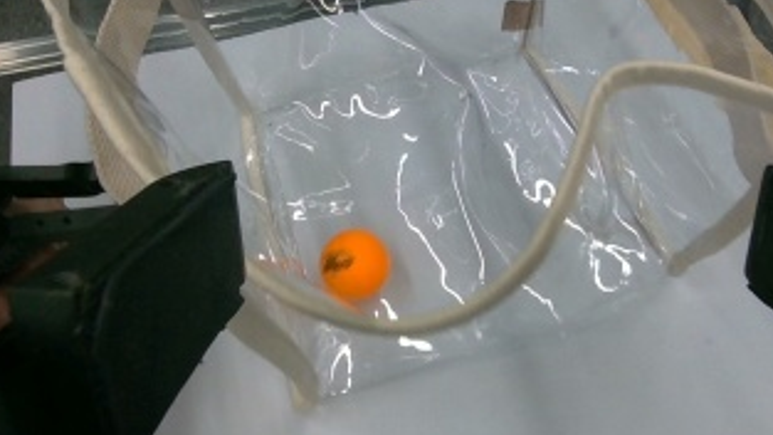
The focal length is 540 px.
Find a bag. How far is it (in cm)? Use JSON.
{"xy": [512, 87], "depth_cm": 41.3}
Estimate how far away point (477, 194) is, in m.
0.364
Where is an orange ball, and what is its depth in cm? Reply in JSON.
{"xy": [356, 258], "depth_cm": 31.1}
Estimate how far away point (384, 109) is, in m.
0.389
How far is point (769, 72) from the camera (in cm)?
19.8
